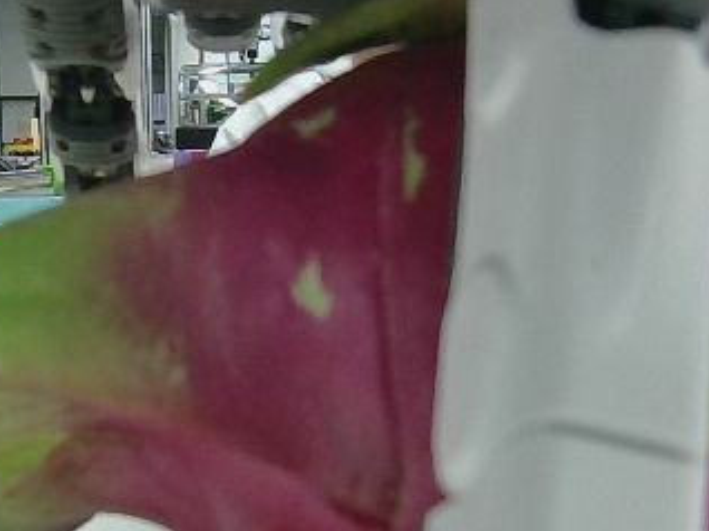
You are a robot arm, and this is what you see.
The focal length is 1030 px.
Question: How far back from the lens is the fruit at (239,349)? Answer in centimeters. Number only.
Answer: 10.7

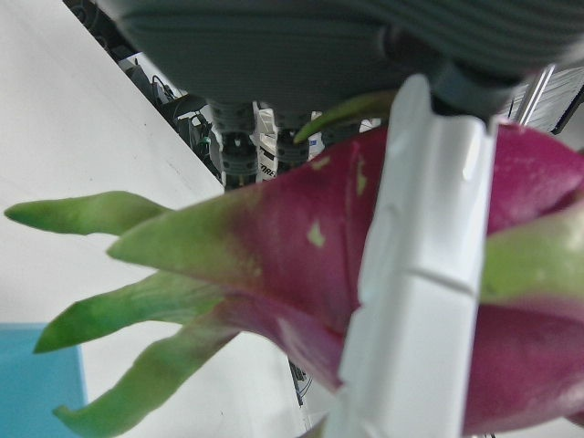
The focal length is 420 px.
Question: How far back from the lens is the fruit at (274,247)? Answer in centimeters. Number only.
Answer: 10.2

